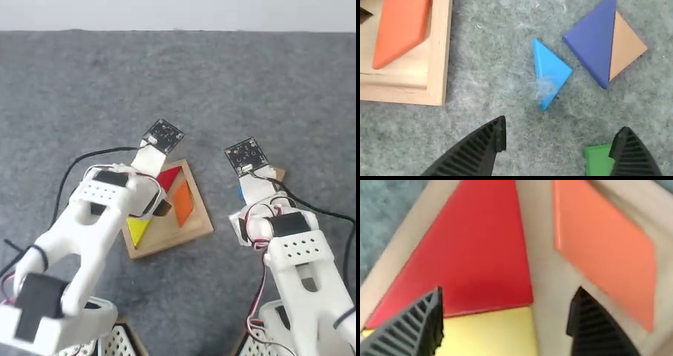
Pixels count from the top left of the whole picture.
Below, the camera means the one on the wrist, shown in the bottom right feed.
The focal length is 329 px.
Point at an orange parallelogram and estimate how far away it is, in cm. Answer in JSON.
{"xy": [604, 246], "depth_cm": 11.9}
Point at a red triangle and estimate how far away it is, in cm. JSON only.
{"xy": [466, 242], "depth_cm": 12.3}
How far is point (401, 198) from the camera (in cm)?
13.3
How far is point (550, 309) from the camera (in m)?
0.132
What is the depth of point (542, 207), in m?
0.126
